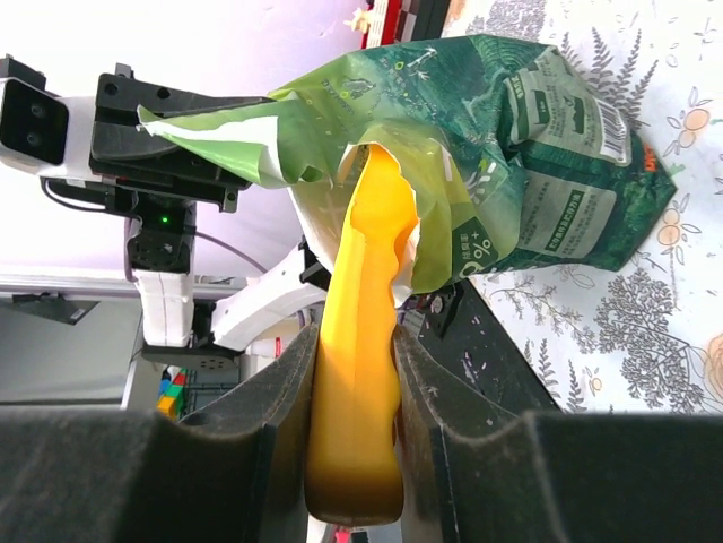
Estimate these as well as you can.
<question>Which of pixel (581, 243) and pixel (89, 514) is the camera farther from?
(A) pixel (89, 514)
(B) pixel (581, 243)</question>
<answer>B</answer>
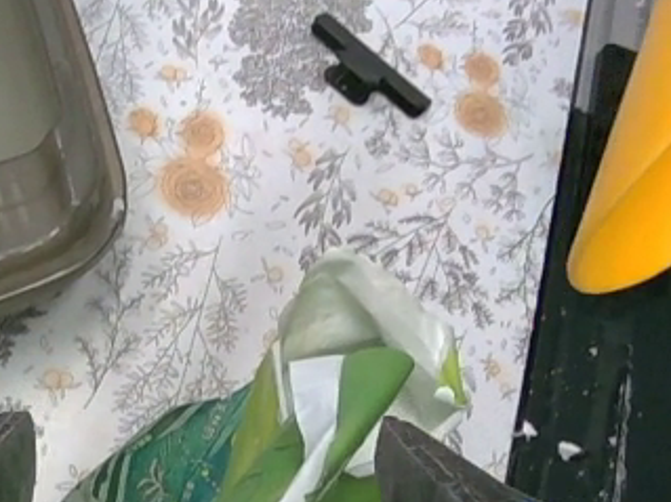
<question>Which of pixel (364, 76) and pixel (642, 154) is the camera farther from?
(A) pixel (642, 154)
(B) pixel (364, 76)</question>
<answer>B</answer>
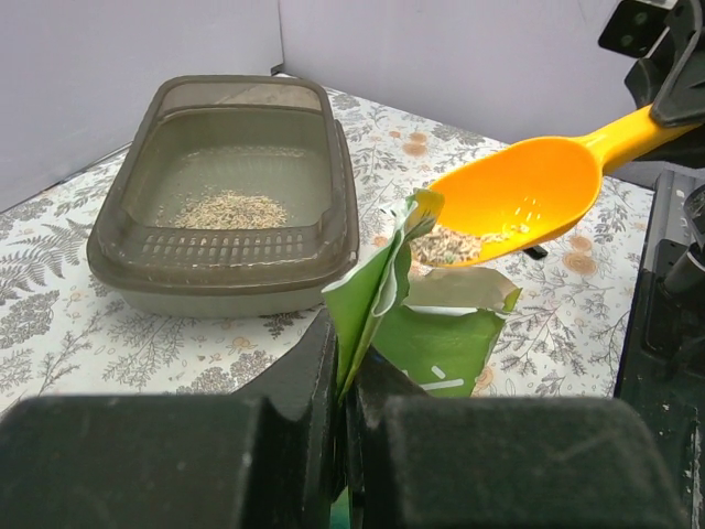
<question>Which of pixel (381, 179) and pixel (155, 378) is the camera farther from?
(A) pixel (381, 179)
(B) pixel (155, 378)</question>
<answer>A</answer>
